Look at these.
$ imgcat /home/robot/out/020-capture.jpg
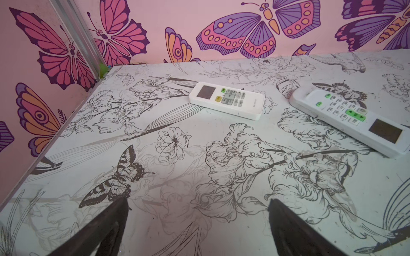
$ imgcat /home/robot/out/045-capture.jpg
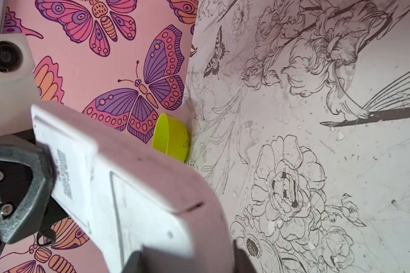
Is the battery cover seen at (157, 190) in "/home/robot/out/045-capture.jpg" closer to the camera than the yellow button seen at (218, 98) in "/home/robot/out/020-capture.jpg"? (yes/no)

yes

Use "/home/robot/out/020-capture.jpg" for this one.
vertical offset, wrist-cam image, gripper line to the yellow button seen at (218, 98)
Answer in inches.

up 0.5

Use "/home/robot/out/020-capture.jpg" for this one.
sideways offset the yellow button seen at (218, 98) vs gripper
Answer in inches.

right 1.6

